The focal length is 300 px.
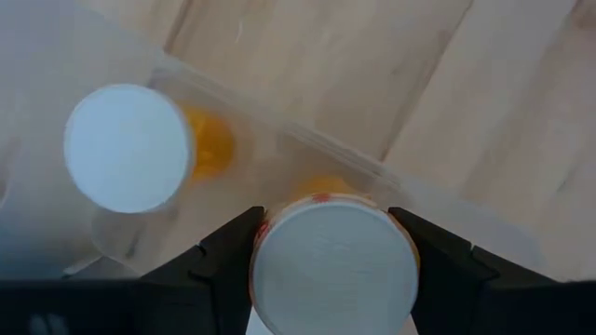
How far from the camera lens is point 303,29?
0.162 m

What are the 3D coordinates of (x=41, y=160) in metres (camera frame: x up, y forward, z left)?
(0.006, 0.180, 0.156)

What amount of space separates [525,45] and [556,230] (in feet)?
0.346

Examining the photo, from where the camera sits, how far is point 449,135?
166 mm

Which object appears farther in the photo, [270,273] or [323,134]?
[323,134]

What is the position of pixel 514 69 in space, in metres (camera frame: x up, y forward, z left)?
(0.054, 0.160, -0.115)

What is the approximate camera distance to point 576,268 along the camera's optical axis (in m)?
0.174

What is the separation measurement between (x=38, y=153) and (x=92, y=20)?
0.280 ft

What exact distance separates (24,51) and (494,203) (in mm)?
282

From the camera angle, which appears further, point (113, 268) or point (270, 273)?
point (113, 268)

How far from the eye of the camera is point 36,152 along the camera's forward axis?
179 mm

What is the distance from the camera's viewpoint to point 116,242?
185mm

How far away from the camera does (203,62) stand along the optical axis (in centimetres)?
16.7

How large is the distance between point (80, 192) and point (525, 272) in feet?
0.710

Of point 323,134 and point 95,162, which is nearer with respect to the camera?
point 95,162

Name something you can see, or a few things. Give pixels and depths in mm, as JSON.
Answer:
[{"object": "white cap", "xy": [332, 265], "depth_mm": 80}]

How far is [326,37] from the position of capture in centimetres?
16.2

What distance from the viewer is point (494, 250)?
17.5 cm
